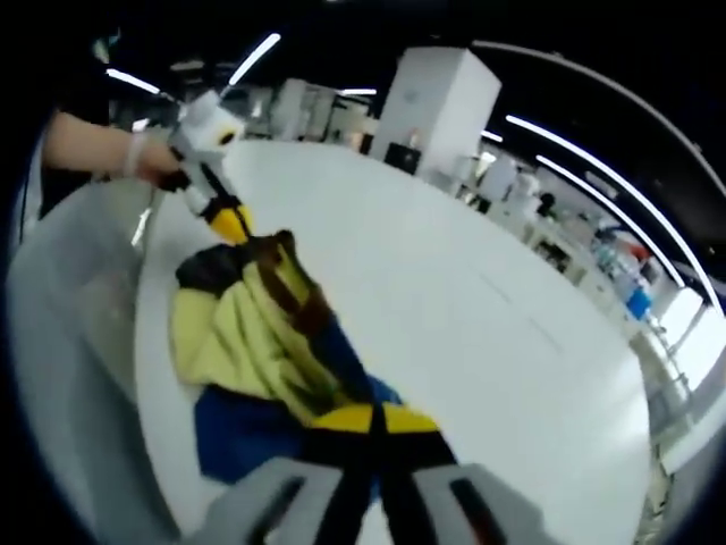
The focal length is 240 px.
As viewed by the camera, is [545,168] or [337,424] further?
[545,168]

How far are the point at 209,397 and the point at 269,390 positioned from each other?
0.05m

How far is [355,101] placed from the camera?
4.58m

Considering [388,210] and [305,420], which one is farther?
[388,210]

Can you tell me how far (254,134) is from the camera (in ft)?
13.67

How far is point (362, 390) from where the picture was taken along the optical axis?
122mm

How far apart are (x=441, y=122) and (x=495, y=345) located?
285.3cm

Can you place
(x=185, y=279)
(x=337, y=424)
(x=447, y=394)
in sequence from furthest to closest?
1. (x=447, y=394)
2. (x=185, y=279)
3. (x=337, y=424)

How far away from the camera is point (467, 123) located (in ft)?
7.65

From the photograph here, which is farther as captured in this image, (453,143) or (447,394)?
(453,143)

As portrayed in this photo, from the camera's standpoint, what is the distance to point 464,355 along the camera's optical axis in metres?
0.27

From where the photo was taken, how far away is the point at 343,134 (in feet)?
16.44

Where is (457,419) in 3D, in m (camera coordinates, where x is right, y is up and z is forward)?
(0.084, -0.124, 0.201)

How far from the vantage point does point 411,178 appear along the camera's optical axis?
3.847 feet

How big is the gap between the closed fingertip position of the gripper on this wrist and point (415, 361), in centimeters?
12.5

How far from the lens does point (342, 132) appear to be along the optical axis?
5.00 metres

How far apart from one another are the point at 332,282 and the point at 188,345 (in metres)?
0.20

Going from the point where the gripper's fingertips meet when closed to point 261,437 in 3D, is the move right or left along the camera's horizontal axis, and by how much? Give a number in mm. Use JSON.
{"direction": "left", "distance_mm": 86}

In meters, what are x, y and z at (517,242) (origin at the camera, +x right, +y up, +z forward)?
(0.623, 0.221, 0.870)

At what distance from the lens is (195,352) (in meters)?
0.15

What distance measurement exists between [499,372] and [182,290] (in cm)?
37.6

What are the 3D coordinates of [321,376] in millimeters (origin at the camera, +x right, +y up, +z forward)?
(-37, -60, 165)

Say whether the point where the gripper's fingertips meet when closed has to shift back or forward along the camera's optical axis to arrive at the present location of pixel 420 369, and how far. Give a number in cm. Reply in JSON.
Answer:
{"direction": "forward", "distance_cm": 11.2}

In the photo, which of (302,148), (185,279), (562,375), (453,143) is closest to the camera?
(185,279)

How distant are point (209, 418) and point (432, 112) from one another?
3.10 m

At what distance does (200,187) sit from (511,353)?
18.41 inches

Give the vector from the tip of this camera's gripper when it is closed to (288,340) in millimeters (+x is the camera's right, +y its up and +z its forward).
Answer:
(-79, 18, 53)
